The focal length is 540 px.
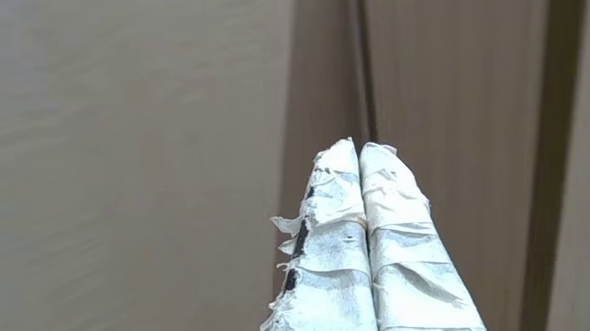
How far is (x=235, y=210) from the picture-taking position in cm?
70.7

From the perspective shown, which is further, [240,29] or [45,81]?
[240,29]

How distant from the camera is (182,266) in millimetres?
659

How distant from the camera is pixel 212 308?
0.715 m

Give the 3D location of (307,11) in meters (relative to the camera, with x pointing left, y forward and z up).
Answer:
(-0.017, 0.714, 0.201)

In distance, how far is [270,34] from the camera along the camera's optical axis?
677mm

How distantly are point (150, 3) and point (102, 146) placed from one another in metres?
0.150

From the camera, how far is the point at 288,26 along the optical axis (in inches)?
27.37

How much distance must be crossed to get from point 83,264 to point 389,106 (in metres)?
0.454

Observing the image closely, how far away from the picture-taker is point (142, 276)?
2.025ft

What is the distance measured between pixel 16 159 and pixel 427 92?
48.7 centimetres

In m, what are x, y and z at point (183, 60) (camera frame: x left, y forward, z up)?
(0.120, 0.591, 0.113)

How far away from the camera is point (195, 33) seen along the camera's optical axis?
1.945 feet

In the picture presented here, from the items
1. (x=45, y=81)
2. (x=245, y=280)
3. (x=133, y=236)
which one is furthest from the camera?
(x=245, y=280)

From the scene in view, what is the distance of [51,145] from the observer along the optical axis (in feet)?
1.665

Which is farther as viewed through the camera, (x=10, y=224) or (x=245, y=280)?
(x=245, y=280)

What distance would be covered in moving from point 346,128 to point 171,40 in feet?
1.135

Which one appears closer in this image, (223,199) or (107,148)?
(107,148)

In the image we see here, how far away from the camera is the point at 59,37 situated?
48.9 centimetres

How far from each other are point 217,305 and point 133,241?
17.9cm

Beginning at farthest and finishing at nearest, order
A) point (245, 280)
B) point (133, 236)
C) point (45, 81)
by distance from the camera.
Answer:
point (245, 280)
point (133, 236)
point (45, 81)

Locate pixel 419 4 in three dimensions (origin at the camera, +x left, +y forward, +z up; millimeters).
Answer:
(-153, 662, 197)

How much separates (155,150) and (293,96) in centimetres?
22.2
